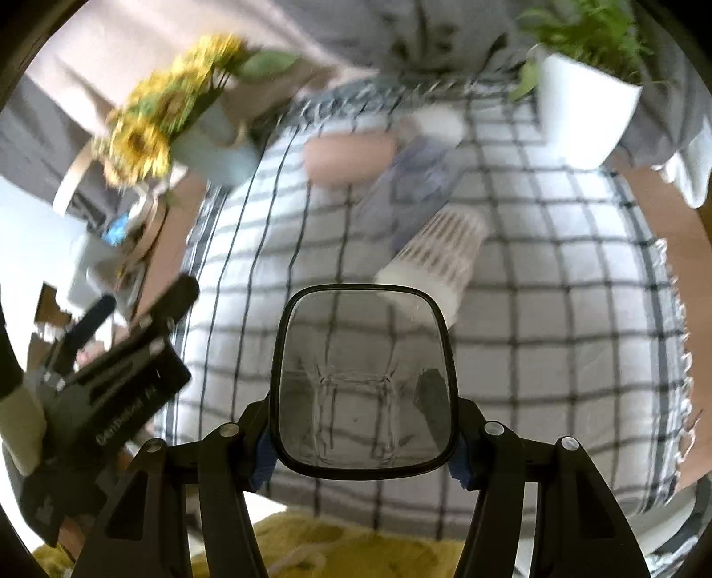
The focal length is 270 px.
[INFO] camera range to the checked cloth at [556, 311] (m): 0.207
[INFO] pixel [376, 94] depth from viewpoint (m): 0.356
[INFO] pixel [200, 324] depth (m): 0.338
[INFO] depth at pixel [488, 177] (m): 0.274
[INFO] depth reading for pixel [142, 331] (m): 0.097
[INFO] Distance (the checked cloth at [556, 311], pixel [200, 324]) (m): 0.426
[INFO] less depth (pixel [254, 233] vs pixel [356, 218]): pixel [356, 218]
